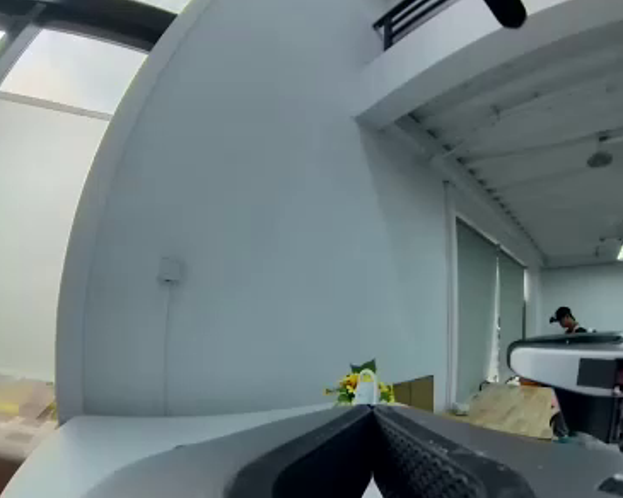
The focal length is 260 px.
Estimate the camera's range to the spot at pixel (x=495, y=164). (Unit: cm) That's 193.9 cm.
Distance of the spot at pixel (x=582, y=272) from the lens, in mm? I'd say 2860 mm.
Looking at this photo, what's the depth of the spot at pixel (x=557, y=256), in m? Roughly 3.243 m from the viewpoint.
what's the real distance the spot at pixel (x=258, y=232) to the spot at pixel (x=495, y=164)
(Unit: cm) That's roughly 215.9 cm.
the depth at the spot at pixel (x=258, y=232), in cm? Its depth is about 110.2 cm.
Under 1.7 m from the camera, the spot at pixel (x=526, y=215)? No.
